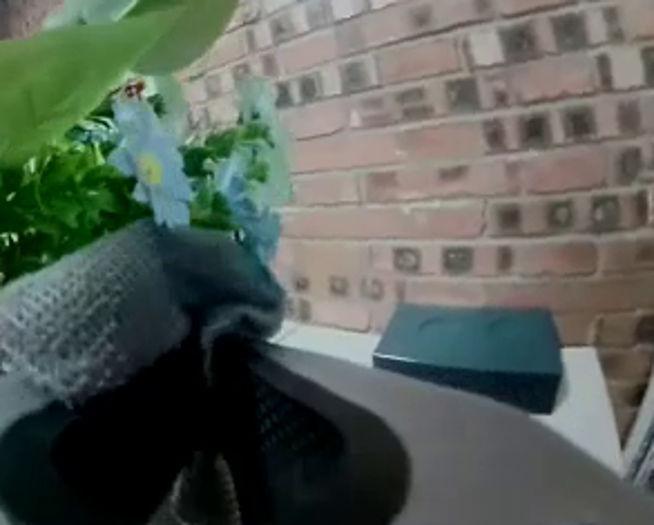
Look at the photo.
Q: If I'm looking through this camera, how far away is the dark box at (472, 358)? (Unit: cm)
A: Approximately 46.3 cm
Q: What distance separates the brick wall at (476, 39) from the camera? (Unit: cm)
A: Approximately 41.6 cm
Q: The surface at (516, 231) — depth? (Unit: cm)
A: Approximately 50.5 cm
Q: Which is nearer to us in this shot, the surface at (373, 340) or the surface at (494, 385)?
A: The surface at (494, 385)
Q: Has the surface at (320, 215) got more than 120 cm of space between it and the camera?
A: No
